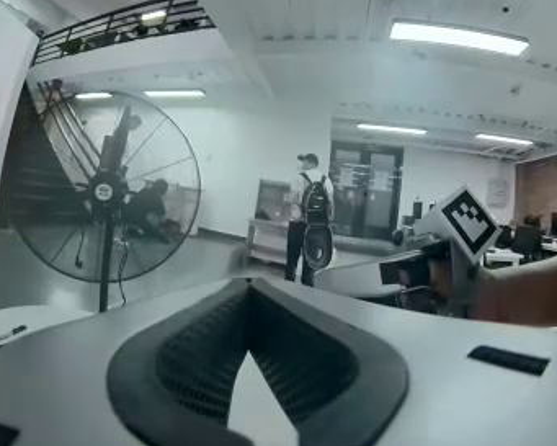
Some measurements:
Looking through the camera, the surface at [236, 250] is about 3.62 m away.
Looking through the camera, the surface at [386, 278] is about 0.21 m away.
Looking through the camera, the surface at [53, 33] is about 2.72 m away.
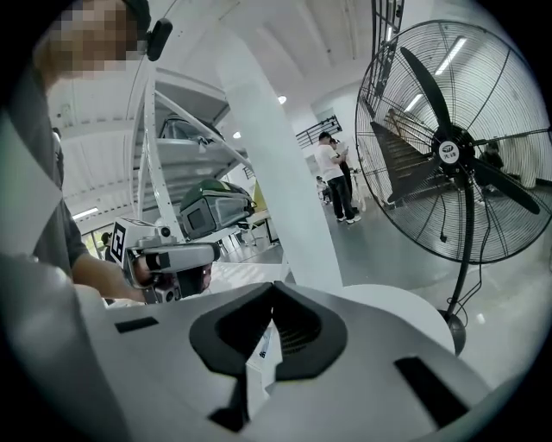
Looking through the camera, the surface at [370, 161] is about 1.99 m away.
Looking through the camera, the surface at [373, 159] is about 1.90 m away.
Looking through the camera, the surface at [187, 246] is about 0.14 m away.
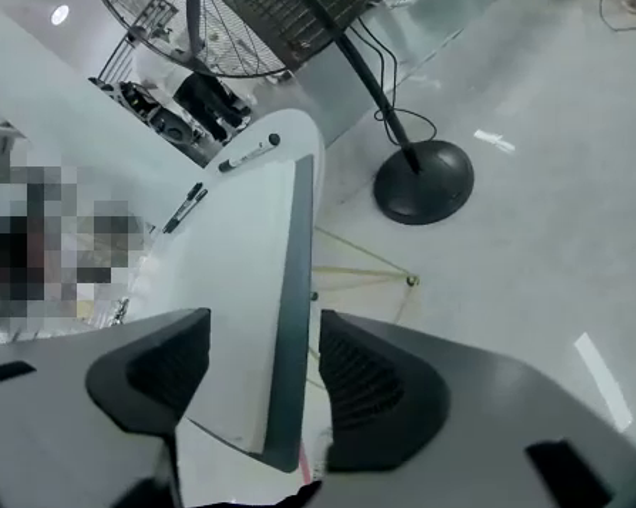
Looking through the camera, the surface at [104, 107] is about 0.36 m away.
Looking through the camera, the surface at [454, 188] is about 0.73 m away.
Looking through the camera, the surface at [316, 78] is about 1.73 m away.
